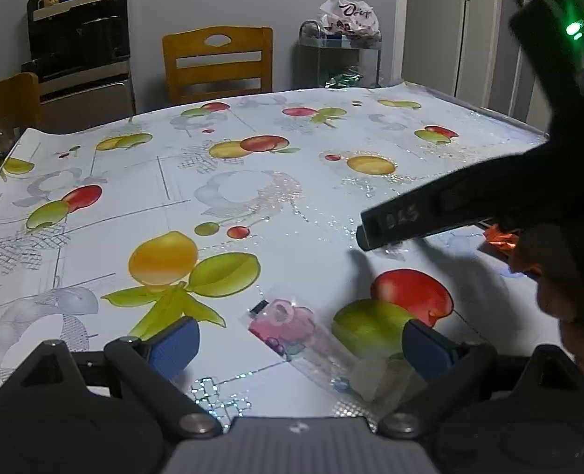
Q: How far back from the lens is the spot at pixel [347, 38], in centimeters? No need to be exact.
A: Close to 124cm.
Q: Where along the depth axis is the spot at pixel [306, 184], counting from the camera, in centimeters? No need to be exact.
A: I'd estimate 33cm.
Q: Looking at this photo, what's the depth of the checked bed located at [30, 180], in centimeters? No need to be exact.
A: This photo doesn't show any checked bed.
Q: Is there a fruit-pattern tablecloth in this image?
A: Yes
